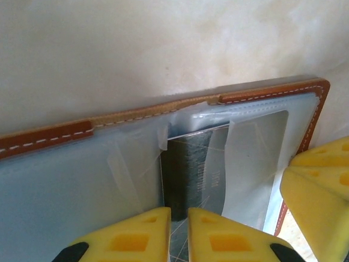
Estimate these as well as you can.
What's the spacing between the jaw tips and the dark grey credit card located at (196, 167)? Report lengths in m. 0.023 m
